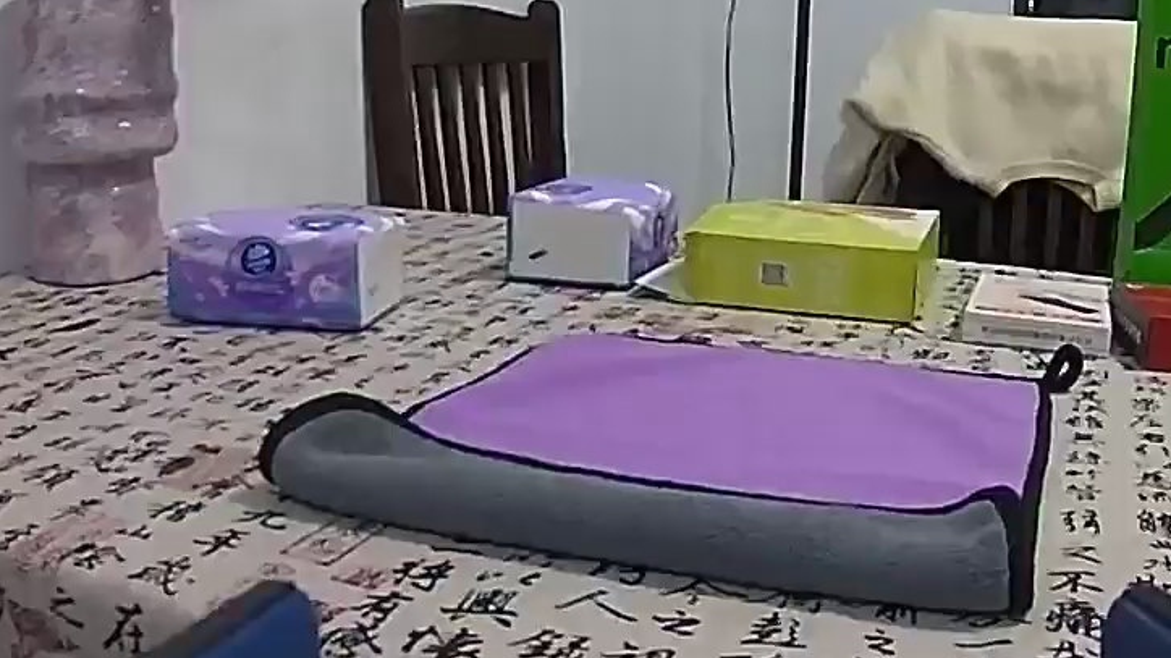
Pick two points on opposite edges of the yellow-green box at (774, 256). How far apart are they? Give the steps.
Real size: about 17.6 cm
Opposite edges: (682, 250), (936, 267)
Apparent size = sqrt((936 - 682)^2 + (267 - 250)^2) = 255 px
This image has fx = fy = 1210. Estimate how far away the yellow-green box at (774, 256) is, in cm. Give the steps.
Depth = focal length * real size / apparent size = 1210 * 17.6 / 255 = 83.5 cm
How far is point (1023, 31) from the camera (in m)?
1.708
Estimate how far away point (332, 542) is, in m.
0.427
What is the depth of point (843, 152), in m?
1.785
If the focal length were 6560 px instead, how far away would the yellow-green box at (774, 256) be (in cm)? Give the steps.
Depth = focal length * real size / apparent size = 6560 * 17.6 / 255 = 452.8 cm
